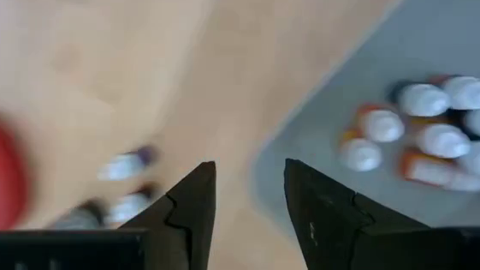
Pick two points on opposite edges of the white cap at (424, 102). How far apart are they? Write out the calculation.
True span: about 2.0 cm
Opposite edges: (424, 84), (424, 116)
Apparent span = 116 - 84 = 32 px
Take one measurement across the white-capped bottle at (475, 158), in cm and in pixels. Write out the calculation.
True span: about 2.1 cm
Opposite edges: (475, 141), (475, 174)
Apparent span = 174 - 141 = 33 px
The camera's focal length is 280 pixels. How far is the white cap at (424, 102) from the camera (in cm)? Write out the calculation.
Depth = focal length * true span / apparent span = 280 * 2.0 / 32 = 17.5 cm
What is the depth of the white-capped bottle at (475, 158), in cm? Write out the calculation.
Depth = focal length * true span / apparent span = 280 * 2.1 / 33 = 17.8 cm
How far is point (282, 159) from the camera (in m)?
0.212
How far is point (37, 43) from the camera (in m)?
0.249
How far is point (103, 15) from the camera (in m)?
0.226
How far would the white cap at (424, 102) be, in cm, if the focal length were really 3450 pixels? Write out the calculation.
Depth = focal length * true span / apparent span = 3450 * 2.0 / 32 = 215.6 cm
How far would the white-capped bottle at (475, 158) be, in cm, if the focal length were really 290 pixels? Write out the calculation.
Depth = focal length * true span / apparent span = 290 * 2.1 / 33 = 18.5 cm
